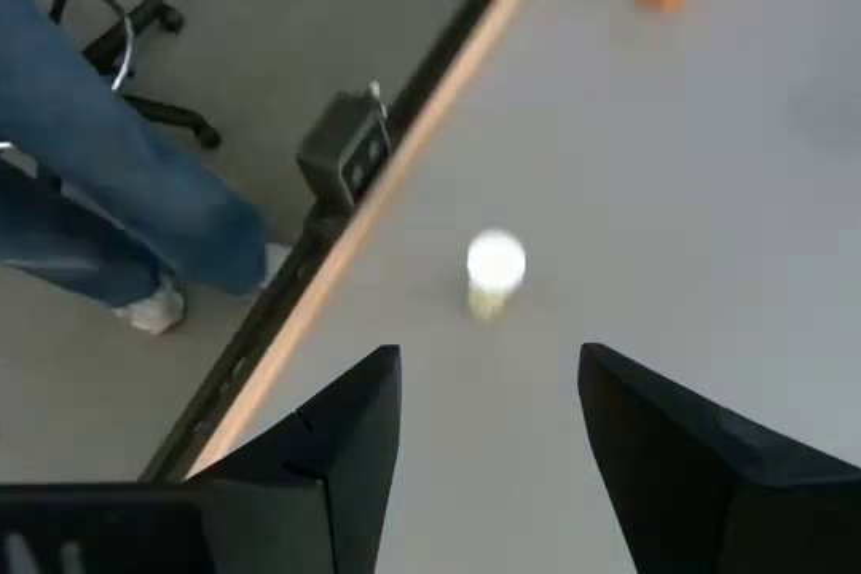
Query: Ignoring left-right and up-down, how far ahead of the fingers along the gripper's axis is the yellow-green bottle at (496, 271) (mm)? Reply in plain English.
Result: To be level with the yellow-green bottle at (496, 271), the gripper must still advance 126 mm.
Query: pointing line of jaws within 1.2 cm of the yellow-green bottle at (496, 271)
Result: No
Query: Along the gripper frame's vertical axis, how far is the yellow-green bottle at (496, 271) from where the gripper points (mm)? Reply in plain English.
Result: The TCP, moving up or down in the gripper's own frame to center on the yellow-green bottle at (496, 271), needs to go 22 mm down.
